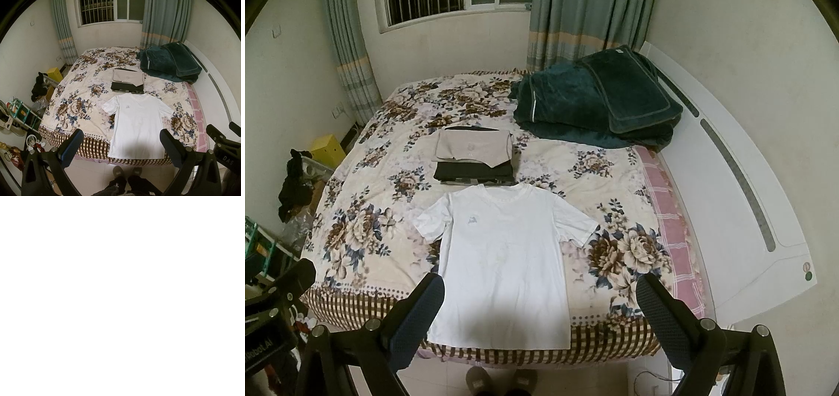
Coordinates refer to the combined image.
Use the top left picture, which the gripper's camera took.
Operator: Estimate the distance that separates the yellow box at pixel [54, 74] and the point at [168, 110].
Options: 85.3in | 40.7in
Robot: 85.3in
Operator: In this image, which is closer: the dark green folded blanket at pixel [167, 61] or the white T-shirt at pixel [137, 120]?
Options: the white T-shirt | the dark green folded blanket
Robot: the white T-shirt
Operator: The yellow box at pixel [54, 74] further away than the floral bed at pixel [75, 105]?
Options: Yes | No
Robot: Yes
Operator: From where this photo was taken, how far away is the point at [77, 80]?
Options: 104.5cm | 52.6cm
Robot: 104.5cm
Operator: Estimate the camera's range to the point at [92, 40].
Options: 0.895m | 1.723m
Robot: 1.723m
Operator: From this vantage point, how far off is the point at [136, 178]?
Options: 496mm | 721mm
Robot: 721mm
